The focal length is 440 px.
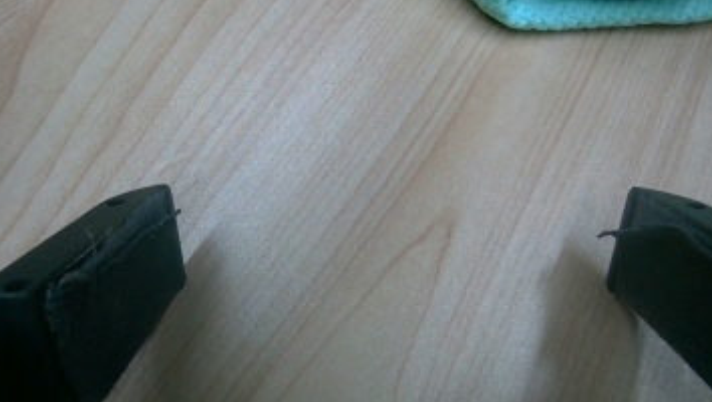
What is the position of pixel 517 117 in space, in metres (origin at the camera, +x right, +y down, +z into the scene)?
(0.042, -0.021, 0.112)

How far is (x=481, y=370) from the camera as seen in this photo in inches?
3.45

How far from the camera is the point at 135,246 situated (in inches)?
2.79

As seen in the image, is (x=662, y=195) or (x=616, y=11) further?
(x=616, y=11)

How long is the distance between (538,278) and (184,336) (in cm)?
7.7

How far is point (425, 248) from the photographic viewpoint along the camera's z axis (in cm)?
9.8

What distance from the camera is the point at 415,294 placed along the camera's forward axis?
9.4 centimetres

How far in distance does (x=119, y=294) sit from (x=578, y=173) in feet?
0.33

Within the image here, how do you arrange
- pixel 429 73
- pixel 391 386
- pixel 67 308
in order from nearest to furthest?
pixel 67 308, pixel 391 386, pixel 429 73

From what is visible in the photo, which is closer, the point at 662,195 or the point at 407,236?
the point at 662,195

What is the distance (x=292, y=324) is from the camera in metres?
0.09

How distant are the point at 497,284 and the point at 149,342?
0.07 meters

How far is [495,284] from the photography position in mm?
95

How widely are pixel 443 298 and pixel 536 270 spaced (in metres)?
0.02

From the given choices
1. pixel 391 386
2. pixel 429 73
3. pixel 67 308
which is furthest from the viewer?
pixel 429 73

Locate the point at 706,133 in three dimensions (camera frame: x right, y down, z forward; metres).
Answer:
(0.090, -0.017, 0.110)

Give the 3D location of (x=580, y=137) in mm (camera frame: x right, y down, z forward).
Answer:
(57, -16, 110)

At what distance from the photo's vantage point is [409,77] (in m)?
0.12

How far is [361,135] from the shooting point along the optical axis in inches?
4.32

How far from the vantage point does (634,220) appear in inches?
3.10

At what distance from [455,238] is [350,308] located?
2.8 centimetres

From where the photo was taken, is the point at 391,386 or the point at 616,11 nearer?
the point at 391,386

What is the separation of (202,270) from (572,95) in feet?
0.34
